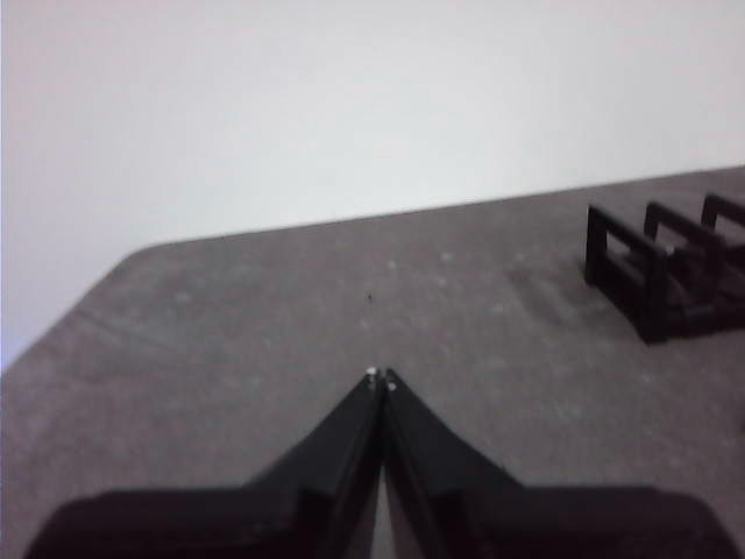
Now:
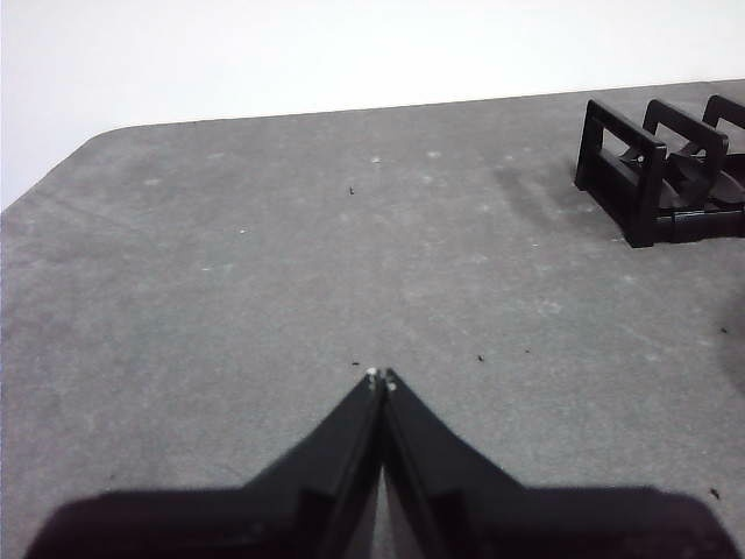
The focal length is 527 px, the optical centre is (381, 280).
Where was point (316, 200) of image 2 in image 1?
[337, 309]
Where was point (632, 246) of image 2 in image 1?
[646, 343]
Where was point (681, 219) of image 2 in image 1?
[691, 315]
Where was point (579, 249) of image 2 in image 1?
[594, 349]
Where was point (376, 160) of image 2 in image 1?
[393, 265]
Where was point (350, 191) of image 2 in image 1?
[369, 298]
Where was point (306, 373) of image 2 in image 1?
hidden
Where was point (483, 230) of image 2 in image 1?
[499, 332]
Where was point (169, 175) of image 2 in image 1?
[199, 290]
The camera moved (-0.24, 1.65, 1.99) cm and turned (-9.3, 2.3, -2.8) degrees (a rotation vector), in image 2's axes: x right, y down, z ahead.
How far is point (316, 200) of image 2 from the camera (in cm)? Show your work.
Same point in image 1: (337, 309)
Lens distortion: small
Corrected for the turn = (337, 309) rotated by (9.3, -2.3, 2.8) degrees = (316, 220)
Disparity in y = 220 − 200 = 20 px
Pixels from centre = 220 − 280 = -60 px
Depth = (focal length × move down − pixels from centre × move ahead) ÷ disparity = (527 × 1.65 − (-60) × 1.99) ÷ 20 = (869.55 − (-119.4)) ÷ 20 = 988.95 ÷ 20 = 49.4 cm
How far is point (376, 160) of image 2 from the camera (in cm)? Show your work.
Same point in image 1: (393, 265)
Lens distortion: small
Corrected for the turn = (393, 265) rotated by (9.3, -2.3, 2.8) degrees = (375, 178)
Disparity in y = 178 − 160 = 18 px
Pixels from centre = 178 − 280 = -102 px
Depth = (focal length × move down − pixels from centre × move ahead) ÷ disparity = (527 × 1.65 − (-102) × 1.99) ÷ 18 = (869.55 − (-202.98)) ÷ 18 = 1072.53 ÷ 18 = 59.6 cm
